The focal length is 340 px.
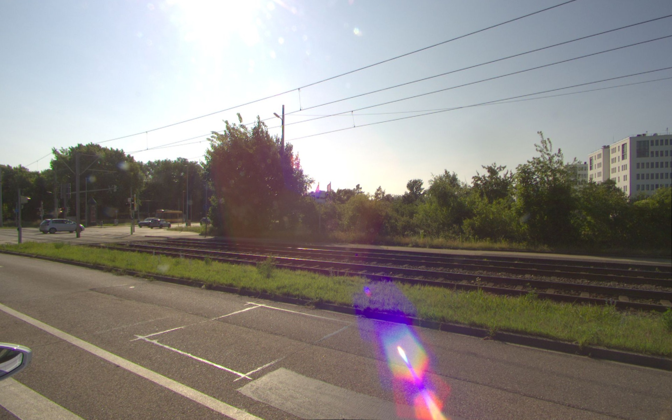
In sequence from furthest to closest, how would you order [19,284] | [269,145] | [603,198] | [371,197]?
[269,145] → [371,197] → [603,198] → [19,284]

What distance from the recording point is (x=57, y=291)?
7270mm

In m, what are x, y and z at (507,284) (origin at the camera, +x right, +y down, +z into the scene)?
(4.42, 1.69, 8.87)

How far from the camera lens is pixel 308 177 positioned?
3013cm

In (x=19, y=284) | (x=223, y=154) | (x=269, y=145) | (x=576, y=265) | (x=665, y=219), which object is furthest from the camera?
(x=223, y=154)

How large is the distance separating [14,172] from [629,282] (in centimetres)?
10584

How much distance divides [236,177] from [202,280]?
27.3 metres

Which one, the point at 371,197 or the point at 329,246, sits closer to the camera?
the point at 329,246

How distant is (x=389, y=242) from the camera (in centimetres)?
2242

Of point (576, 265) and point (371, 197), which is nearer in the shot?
point (576, 265)

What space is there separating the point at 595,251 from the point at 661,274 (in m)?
7.15

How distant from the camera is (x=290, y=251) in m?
16.3

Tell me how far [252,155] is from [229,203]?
575cm

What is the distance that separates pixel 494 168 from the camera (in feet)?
126

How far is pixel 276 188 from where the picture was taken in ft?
98.9

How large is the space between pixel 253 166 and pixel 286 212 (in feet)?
15.3

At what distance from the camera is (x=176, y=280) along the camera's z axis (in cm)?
870

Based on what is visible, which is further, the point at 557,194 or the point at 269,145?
the point at 269,145

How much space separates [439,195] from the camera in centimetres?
2467

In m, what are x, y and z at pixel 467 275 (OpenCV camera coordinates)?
(3.63, 1.58, 9.54)

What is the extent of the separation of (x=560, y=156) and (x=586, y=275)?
1021 cm

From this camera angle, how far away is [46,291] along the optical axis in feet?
23.8

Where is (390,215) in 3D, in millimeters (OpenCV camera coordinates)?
(4038, -81, 25751)
